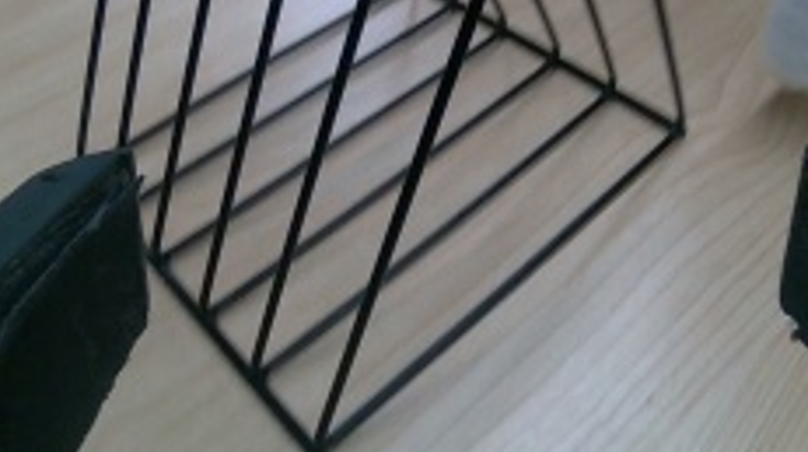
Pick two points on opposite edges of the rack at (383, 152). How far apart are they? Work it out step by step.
Physical size ≈ 26.6 cm
Edges: (85, 91), (680, 91)
Apparent size = 680 - 85 = 595 px
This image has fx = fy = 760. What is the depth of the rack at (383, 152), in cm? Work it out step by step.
Depth = focal length × physical size / apparent size = 760 × 26.6 / 595 = 34.0 cm
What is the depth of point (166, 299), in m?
0.27
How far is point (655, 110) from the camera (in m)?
0.31
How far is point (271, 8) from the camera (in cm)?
21.7
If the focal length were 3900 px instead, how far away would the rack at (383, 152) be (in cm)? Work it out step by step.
Depth = focal length × physical size / apparent size = 3900 × 26.6 / 595 = 174.4 cm
